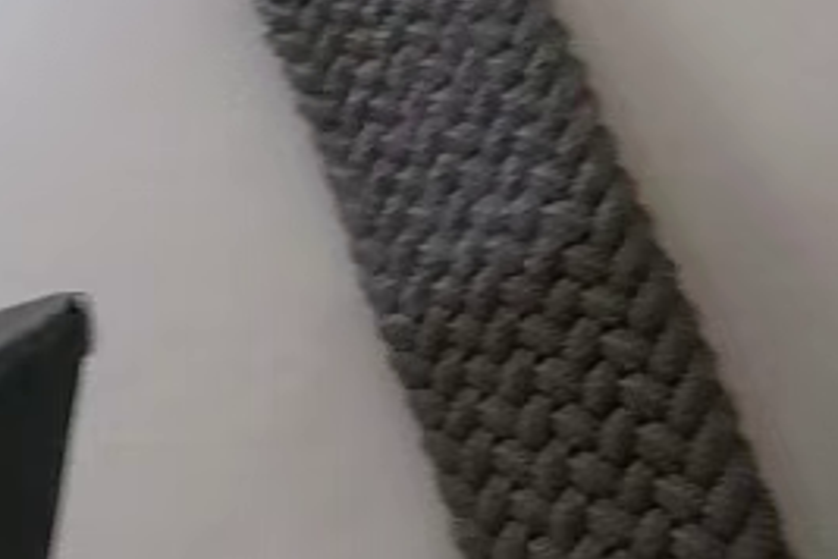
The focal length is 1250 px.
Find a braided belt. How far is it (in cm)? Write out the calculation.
Location: (553, 485)
Endpoints: (420, 436), (701, 336)
Size in pixels = √((701 - 420)² + (436 - 336)²) = 298 px
Actual size ≈ 3.1 cm
Depth = focal length · actual size / size in pixels = 1250 · 3.1 / 298 = 13.0 cm
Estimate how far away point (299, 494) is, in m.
0.141
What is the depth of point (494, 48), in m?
0.151
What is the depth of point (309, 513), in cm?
14.0
